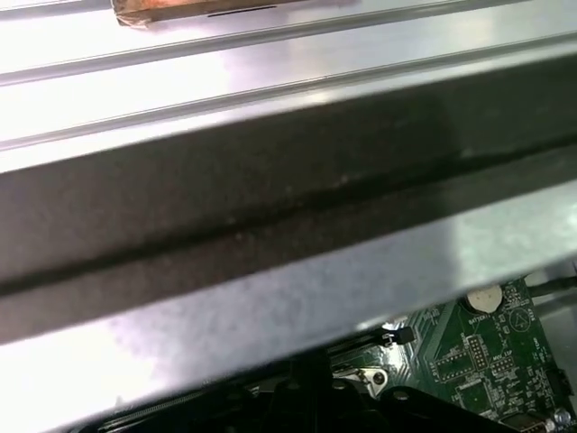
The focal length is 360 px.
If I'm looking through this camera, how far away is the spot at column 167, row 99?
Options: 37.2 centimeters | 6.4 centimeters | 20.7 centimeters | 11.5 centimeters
20.7 centimeters
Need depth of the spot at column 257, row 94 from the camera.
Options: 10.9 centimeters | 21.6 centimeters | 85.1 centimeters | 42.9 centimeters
21.6 centimeters
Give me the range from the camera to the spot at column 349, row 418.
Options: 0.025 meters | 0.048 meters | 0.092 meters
0.092 meters
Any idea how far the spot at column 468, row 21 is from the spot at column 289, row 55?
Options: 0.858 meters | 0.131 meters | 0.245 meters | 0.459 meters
0.131 meters
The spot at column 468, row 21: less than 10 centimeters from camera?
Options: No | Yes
No
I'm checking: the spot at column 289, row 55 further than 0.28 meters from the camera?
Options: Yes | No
No
